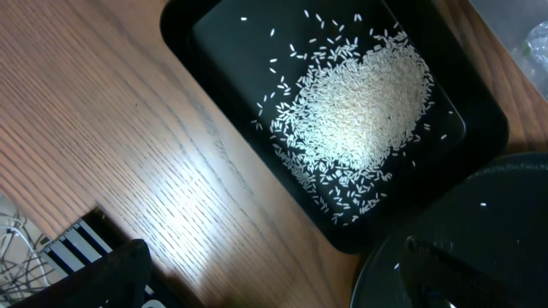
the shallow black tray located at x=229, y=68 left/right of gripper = Left.
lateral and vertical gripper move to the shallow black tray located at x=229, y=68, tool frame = Left: 4.4 centimetres, up: 3.0 centimetres.
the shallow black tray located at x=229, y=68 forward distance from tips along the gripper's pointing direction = 19.8 centimetres.
